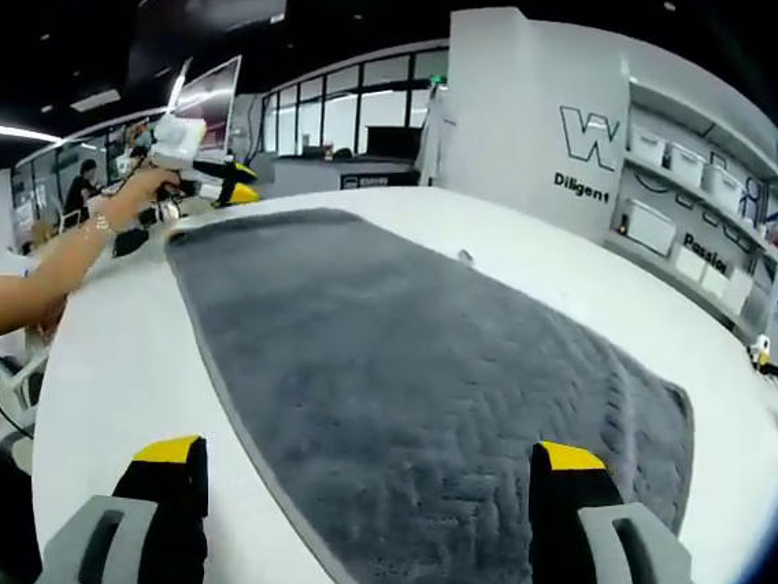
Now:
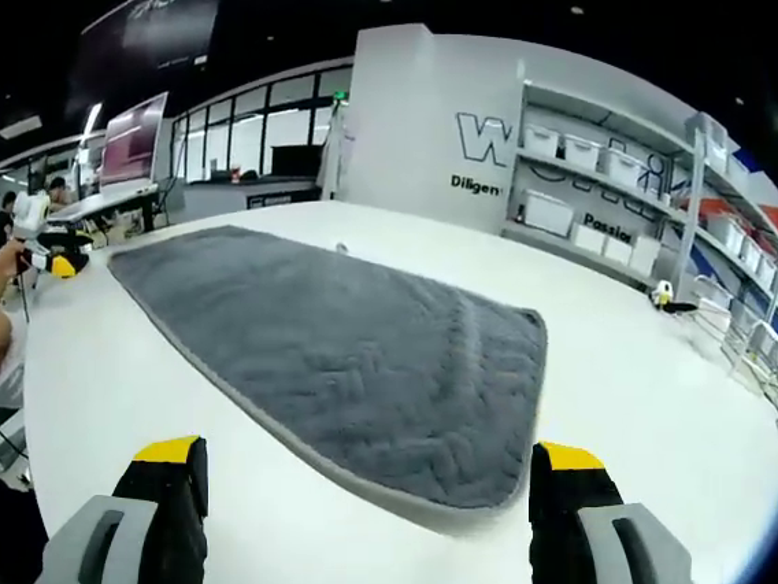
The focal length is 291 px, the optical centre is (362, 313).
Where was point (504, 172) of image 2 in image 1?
[610, 175]
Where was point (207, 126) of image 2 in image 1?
[299, 103]
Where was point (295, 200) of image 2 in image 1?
[393, 183]
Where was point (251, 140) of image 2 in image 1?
[345, 119]
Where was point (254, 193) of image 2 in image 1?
[348, 172]
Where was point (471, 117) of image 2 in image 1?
[575, 111]
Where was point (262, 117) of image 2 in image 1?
[356, 96]
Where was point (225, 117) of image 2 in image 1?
[317, 94]
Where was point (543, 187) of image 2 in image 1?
[646, 197]
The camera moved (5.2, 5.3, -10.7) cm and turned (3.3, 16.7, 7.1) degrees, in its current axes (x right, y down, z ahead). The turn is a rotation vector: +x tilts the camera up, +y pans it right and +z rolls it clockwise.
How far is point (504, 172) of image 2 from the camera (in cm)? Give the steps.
In image 1: (610, 175)
Lens distortion: too large to triangulate
Depth by eye: about 216.0 cm
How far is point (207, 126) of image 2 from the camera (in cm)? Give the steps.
In image 1: (299, 103)
Lens distortion: too large to triangulate
Depth by eye: about 432.6 cm
